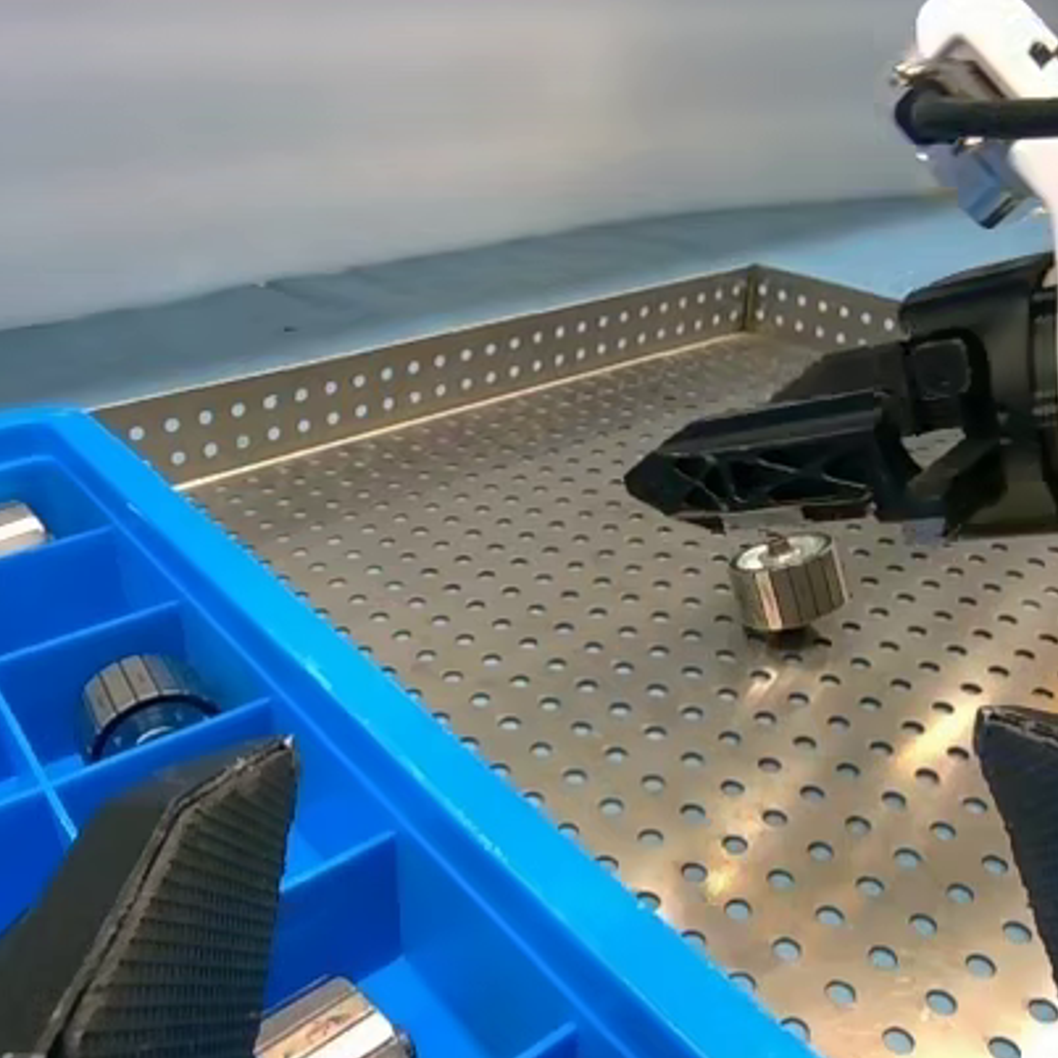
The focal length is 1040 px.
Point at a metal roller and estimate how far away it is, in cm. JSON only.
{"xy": [785, 580], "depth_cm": 33.2}
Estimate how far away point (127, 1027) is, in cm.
6.7
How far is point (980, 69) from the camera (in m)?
0.214
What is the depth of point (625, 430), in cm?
48.8
